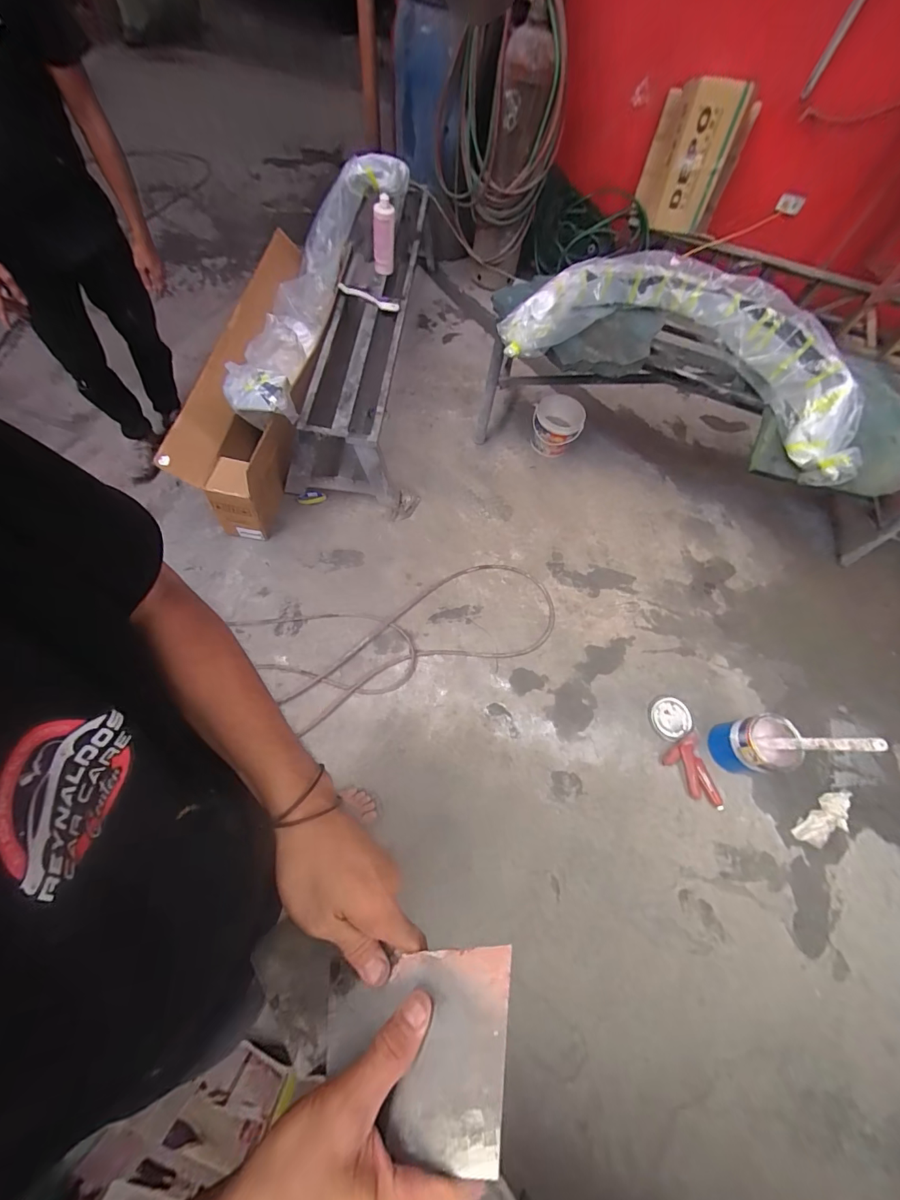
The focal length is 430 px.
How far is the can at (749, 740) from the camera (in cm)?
128.4
